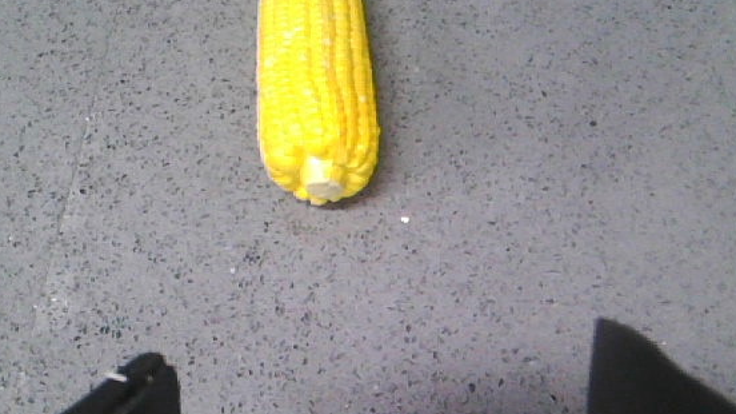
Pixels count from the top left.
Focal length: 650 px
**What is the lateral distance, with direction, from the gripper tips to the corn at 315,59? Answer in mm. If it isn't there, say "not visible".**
Left 29 millimeters.

